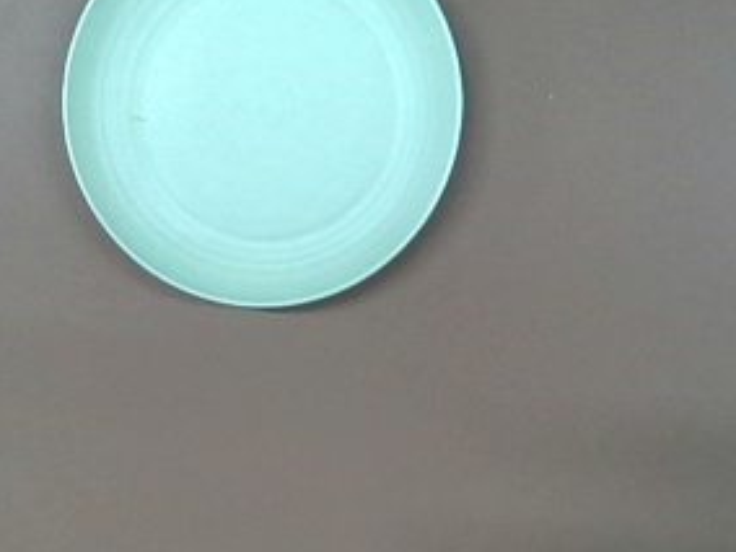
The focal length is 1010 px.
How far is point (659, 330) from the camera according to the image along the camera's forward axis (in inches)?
23.68

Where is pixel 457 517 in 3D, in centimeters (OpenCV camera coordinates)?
(5.4, 14.8, 61.6)

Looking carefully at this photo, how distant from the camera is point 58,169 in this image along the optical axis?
59.6 cm

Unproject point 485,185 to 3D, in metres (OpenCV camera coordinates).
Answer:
(0.068, -0.052, 0.593)

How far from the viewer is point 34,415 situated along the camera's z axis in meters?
0.61

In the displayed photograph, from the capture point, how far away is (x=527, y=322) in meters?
0.60

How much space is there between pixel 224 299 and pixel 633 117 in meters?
0.26

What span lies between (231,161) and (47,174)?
11.4cm

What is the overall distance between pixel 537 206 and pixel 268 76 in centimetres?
17.4

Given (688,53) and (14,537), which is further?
(14,537)

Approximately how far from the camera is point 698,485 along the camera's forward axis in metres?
0.61

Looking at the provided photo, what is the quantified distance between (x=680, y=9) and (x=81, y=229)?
1.211ft

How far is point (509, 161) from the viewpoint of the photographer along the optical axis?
1.941ft

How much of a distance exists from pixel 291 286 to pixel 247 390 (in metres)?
0.07

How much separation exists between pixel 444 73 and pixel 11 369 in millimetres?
318

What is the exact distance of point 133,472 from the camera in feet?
2.02

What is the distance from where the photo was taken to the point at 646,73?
585 millimetres

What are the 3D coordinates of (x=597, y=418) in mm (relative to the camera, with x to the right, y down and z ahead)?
(136, 85, 608)

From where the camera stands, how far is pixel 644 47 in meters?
0.58
